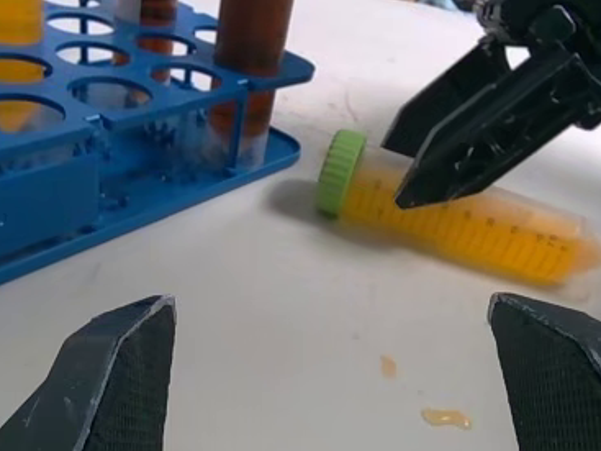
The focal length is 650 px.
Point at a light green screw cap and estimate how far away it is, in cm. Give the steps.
Position in the image: (347, 143)
Opposite edges: (322, 213), (353, 132)
Size in the image = √((353 - 322)² + (213 - 132)²) = 87 px
True size ≈ 3.4 cm
Depth = focal length · true size / size in the image = 650 · 3.4 / 87 = 25.4 cm
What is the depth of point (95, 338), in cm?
7.9
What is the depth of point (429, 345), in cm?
20.8
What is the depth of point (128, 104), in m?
0.225
